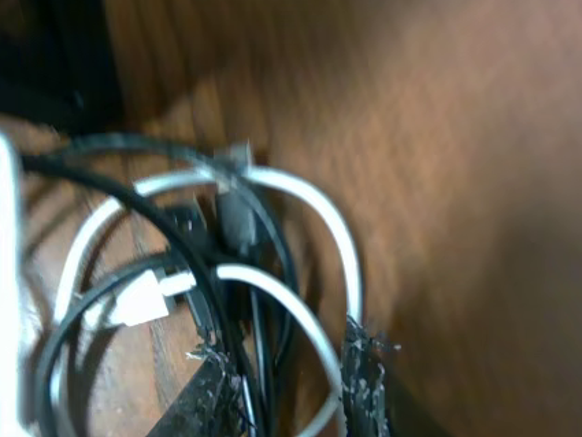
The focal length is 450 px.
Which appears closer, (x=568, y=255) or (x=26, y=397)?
(x=26, y=397)

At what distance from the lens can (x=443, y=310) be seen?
0.138 meters

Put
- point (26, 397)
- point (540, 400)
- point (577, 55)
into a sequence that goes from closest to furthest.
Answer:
point (26, 397) → point (540, 400) → point (577, 55)

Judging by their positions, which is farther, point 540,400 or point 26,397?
point 540,400

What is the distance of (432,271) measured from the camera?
14.0 cm

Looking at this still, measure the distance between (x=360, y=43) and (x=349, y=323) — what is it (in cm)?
9.2

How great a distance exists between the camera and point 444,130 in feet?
0.487

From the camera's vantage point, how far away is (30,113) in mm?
102

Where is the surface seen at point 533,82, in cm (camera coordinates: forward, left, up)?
(15.7, -8.4, 4.7)

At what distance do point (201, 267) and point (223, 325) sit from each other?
0.016 meters

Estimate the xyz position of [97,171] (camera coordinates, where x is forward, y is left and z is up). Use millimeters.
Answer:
(129, 57, 14)

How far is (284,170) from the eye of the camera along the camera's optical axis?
5.43 inches

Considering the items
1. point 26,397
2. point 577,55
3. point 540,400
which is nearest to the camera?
point 26,397

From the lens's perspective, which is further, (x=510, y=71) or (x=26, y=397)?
(x=510, y=71)

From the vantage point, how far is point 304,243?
0.135m

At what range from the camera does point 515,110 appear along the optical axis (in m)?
0.154

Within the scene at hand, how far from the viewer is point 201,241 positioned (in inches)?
4.97

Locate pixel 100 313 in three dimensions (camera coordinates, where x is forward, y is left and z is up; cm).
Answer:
(12.2, 5.3, -2.6)

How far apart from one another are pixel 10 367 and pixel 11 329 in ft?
0.033

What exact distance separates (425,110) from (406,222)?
0.127 ft

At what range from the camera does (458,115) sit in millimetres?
150

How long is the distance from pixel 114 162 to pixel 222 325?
0.058 meters

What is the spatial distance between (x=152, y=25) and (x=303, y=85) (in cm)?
5.1
